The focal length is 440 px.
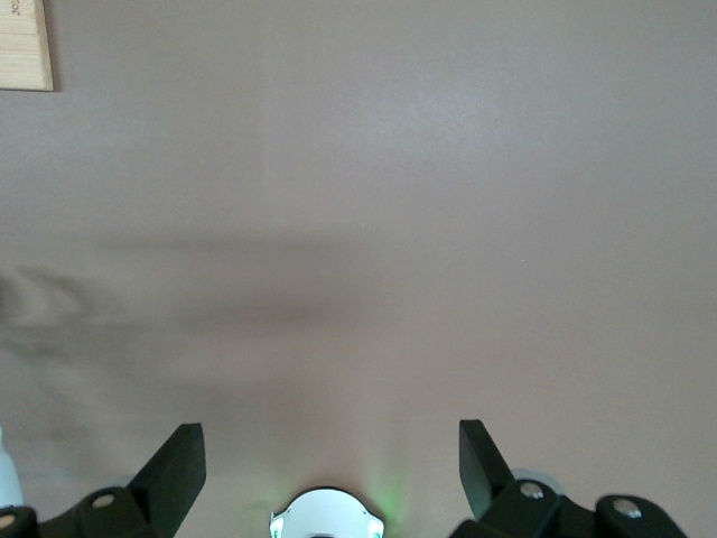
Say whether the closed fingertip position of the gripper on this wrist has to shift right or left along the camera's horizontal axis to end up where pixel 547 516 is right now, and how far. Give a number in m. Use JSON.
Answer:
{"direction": "right", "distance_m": 0.052}

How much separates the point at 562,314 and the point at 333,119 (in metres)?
0.43

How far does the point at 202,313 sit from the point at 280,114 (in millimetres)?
308

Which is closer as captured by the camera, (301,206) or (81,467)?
(301,206)

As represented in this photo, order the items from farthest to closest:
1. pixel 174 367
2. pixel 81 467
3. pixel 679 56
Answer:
pixel 81 467 > pixel 174 367 > pixel 679 56

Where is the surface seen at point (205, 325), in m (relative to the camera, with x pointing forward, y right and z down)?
(0.648, -0.233, 0.082)

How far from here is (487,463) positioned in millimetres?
119

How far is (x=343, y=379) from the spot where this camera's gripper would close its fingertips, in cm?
51.3

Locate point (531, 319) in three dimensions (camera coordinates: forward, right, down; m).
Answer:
(0.638, 0.251, 0.073)

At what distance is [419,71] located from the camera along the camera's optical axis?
56.0 cm

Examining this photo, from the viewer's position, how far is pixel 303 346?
65.4 centimetres

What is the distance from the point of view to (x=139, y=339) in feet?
2.15

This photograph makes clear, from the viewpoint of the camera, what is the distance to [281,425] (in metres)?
0.69

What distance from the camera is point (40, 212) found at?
611 mm

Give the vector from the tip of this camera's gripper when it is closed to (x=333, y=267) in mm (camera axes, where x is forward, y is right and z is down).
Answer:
(460, -29, -65)

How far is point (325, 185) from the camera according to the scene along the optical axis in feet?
1.96

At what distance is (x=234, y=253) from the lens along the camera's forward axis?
2.040 feet

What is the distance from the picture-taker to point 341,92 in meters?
0.57

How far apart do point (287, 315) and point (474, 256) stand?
0.935 ft

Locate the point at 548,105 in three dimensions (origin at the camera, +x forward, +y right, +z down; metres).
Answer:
(0.568, 0.247, -0.217)

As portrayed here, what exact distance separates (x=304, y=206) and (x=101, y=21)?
348mm

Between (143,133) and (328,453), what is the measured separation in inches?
21.64

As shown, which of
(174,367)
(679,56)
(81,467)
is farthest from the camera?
(81,467)

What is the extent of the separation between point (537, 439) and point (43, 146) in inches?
33.31

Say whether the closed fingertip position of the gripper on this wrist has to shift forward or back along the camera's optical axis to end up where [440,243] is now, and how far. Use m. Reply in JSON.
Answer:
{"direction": "forward", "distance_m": 0.450}

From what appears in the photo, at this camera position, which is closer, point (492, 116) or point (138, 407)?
point (492, 116)

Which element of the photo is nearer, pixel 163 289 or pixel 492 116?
pixel 492 116
